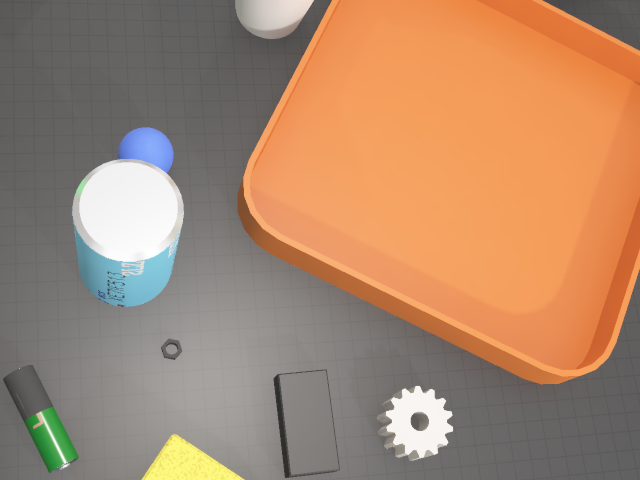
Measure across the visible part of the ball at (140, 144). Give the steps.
Real size ≈ 3.6 cm
Opposite edges: (123, 139), (172, 154)
Size in pixels = √((172 - 123)² + (154 - 139)²) = 51 px
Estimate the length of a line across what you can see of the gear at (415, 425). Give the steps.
Real size ≈ 4.9 cm
Opposite edges: (399, 391), (430, 455)
Size in pixels = √((430 - 399)² + (455 - 391)²) = 71 px
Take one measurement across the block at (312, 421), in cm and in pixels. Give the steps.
Real size ≈ 3.7 cm
Opposite edges: (279, 426), (332, 419)
Size in pixels = √((332 - 279)² + (426 - 419)²) = 53 px
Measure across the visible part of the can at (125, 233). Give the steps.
Real size ≈ 6.1 cm
Opposite edges: (75, 233), (179, 233)
Size in pixels = 179 - 75 = 104 px
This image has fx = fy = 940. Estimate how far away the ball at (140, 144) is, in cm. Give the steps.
Depth = focal length × real size / size in pixels = 940 × 3.6 / 51 = 66.4 cm
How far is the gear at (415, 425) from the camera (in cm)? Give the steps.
Depth = focal length × real size / size in pixels = 940 × 4.9 / 71 = 64.9 cm
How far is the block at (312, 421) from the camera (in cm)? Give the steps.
Depth = focal length × real size / size in pixels = 940 × 3.7 / 53 = 65.6 cm
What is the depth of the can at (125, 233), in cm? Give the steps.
Depth = focal length × real size / size in pixels = 940 × 6.1 / 104 = 55.1 cm
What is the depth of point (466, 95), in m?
0.777
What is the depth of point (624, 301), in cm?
71.2
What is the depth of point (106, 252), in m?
0.555
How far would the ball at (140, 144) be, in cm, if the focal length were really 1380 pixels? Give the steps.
Depth = focal length × real size / size in pixels = 1380 × 3.6 / 51 = 97.4 cm
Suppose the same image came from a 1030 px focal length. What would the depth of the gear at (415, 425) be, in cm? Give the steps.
Depth = focal length × real size / size in pixels = 1030 × 4.9 / 71 = 71.1 cm
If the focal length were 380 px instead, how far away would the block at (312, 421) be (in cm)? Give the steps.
Depth = focal length × real size / size in pixels = 380 × 3.7 / 53 = 26.5 cm
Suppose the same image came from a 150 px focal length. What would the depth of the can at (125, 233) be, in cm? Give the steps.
Depth = focal length × real size / size in pixels = 150 × 6.1 / 104 = 8.8 cm
